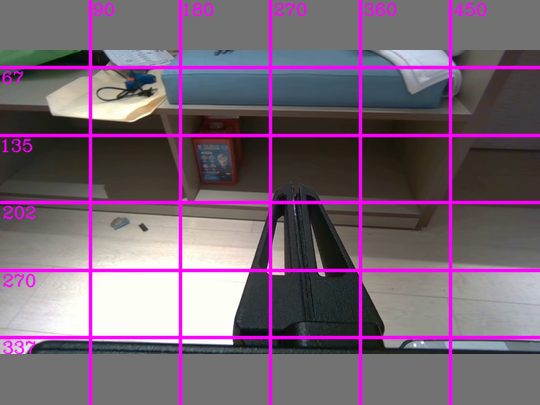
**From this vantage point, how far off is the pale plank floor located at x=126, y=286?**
It's roughly 82.2 centimetres from the lens.

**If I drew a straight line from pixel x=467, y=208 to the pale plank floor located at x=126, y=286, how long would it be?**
The distance is about 119.9 centimetres.

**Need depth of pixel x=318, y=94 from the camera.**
Depth: 69.1 centimetres.

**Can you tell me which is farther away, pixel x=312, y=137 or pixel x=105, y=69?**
Farther: pixel x=312, y=137

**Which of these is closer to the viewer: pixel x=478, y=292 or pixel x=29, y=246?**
Pretty sure it's pixel x=478, y=292.

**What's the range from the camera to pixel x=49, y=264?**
I'd say 88.5 centimetres.

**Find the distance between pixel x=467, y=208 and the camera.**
Approximately 100.8 centimetres.

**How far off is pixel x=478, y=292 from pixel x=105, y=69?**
Just about 134.9 centimetres.

